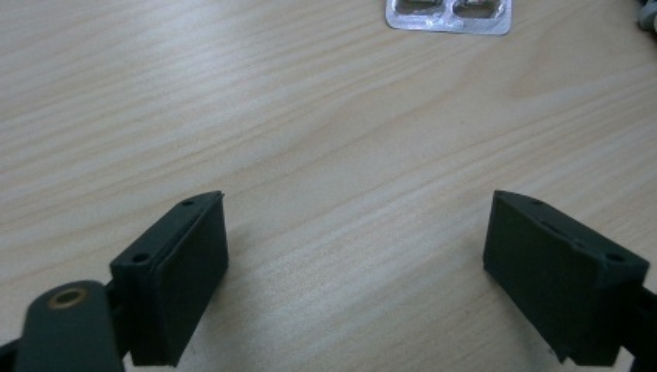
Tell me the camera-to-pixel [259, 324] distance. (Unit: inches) 3.9 inches.
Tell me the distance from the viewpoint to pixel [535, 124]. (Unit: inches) 5.2 inches.
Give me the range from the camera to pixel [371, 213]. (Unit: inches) 4.5 inches.
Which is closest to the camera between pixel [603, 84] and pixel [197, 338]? Pixel [197, 338].
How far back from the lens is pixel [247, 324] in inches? 3.9 inches.
